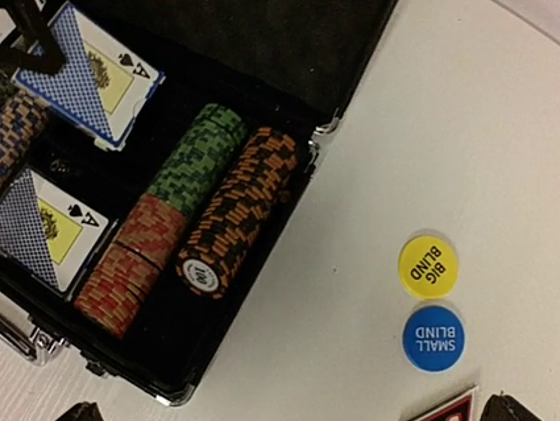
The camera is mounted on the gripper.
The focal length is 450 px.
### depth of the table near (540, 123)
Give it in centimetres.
40.7 centimetres, roughly.

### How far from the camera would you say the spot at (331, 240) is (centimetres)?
About 34.0 centimetres.

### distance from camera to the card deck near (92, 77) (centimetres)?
28.4 centimetres or so.

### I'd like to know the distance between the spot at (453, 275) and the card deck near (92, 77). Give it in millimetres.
They're about 304 millimetres apart.

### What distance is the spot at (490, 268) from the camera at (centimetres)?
I'd say 34.5 centimetres.

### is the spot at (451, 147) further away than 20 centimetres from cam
yes

